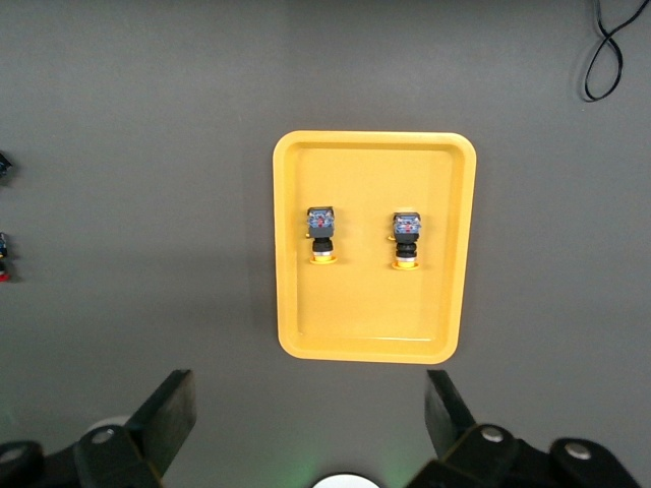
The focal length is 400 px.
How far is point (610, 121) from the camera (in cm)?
50.9
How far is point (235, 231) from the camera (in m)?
0.58
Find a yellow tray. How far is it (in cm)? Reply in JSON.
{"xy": [353, 309], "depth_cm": 60.1}
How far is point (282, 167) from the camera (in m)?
0.53
